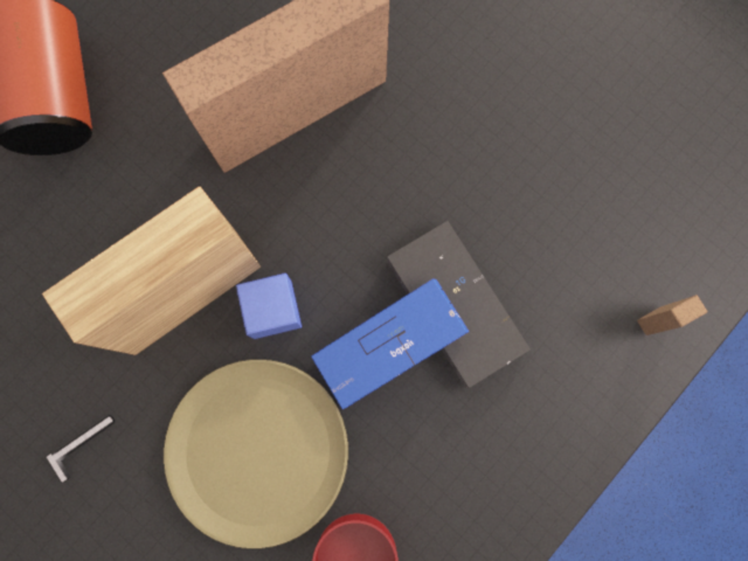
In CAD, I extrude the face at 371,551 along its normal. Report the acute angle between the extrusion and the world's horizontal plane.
around 90°
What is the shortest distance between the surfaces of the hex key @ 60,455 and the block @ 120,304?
around 2 inches
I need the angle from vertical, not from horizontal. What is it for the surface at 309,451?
around 90°
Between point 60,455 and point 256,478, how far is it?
around 6 inches
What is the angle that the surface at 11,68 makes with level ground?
around 6°
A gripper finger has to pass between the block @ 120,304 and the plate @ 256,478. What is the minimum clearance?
around 2 inches
